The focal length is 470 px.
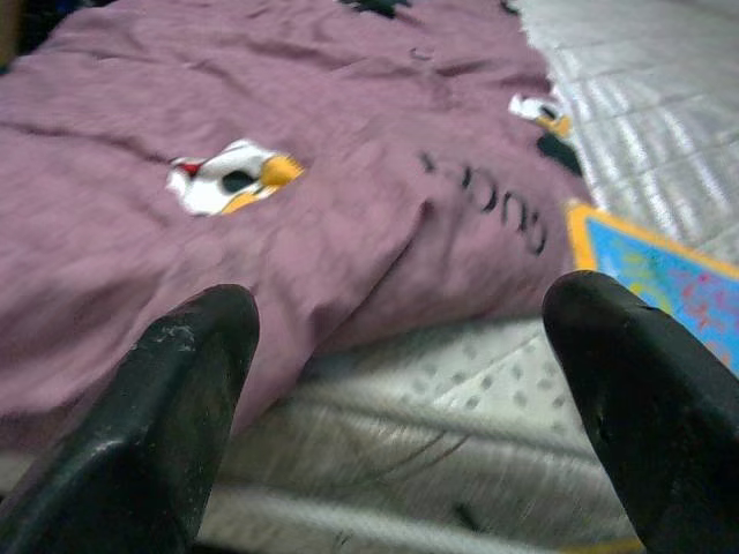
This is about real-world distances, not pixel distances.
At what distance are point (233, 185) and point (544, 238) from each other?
188 millimetres

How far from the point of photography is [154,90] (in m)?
0.356

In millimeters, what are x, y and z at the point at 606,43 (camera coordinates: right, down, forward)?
(404, -401, 801)

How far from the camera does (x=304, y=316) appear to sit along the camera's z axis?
0.180 metres

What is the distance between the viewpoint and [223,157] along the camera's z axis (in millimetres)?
295

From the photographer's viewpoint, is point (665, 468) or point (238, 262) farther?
point (238, 262)

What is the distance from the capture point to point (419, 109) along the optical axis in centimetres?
42.9

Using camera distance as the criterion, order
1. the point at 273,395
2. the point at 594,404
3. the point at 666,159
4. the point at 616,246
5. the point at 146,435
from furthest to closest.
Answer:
the point at 666,159 > the point at 616,246 > the point at 273,395 > the point at 594,404 > the point at 146,435

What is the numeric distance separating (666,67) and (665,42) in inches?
6.94

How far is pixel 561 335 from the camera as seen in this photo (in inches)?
3.75

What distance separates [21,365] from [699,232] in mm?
498

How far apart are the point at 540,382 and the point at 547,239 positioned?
83 millimetres

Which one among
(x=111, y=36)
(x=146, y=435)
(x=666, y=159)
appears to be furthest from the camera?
(x=666, y=159)

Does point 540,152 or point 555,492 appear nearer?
point 555,492

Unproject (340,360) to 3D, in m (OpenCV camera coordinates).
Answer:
(-0.016, 0.043, 0.238)

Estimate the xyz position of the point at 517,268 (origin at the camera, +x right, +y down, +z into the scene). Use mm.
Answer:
(80, -4, 255)

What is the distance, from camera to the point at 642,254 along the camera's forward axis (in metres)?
0.337

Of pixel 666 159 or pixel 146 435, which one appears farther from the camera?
pixel 666 159

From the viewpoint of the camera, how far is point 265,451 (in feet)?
0.750

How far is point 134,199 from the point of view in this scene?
256 millimetres

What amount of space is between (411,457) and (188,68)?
1.148ft

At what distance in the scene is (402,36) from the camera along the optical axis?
1.794 feet

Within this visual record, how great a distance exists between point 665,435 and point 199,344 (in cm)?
6.7
